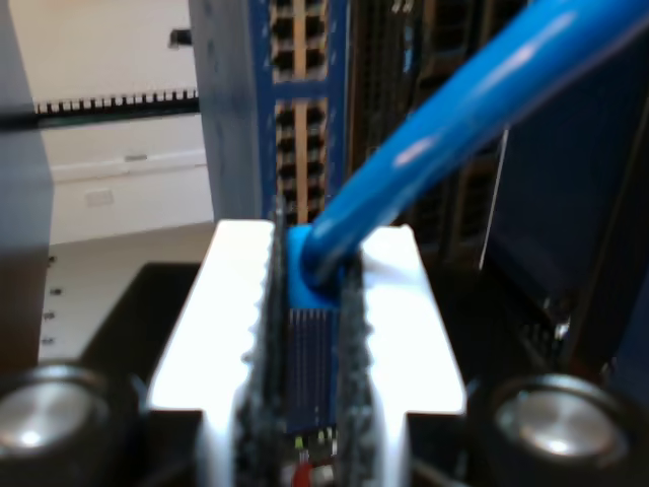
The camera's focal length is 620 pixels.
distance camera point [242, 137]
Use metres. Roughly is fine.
Maybe 0.33 m.
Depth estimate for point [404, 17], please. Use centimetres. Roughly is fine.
The depth is 27 cm.
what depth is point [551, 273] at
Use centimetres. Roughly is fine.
52 cm or so.
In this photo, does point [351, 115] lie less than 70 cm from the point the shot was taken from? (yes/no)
yes
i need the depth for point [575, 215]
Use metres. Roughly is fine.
About 0.47 m from the camera.
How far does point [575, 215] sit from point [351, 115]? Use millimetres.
Somewhere around 247 mm.
